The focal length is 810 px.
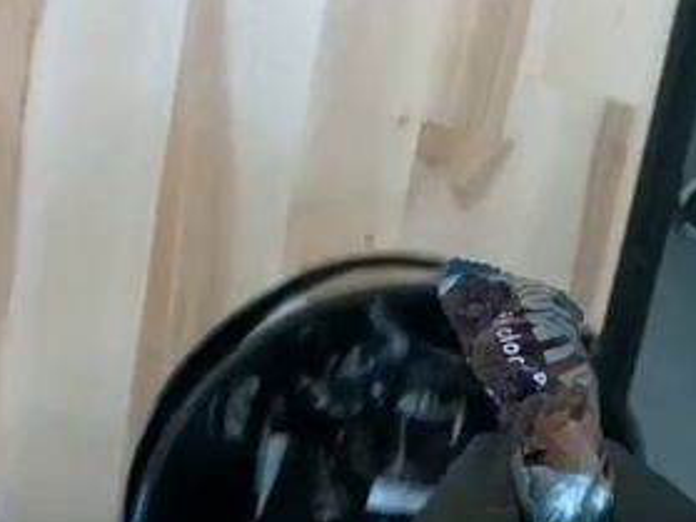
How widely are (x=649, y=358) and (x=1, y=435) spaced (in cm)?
112.2

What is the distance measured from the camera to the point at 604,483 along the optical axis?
8.6 centimetres

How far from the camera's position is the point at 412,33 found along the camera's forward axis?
313 mm

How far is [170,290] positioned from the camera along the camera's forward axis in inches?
12.26

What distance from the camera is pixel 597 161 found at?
0.330 metres

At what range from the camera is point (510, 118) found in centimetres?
32.2

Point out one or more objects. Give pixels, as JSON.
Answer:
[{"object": "black basket", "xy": [280, 475]}]

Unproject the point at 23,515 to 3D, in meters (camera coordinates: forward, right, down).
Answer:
(0.314, -0.119, 0.095)

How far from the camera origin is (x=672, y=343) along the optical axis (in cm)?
124.9

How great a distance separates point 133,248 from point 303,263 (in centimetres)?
6.1

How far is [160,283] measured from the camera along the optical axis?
0.311 metres

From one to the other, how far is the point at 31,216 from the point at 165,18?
8.3 centimetres

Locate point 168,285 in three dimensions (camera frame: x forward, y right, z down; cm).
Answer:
(31.1, -6.4, 1.0)

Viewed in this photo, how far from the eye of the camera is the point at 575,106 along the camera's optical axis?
1.067 ft

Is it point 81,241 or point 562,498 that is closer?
point 562,498

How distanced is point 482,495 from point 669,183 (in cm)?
28.8

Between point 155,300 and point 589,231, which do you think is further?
point 589,231

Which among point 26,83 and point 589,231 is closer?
point 26,83
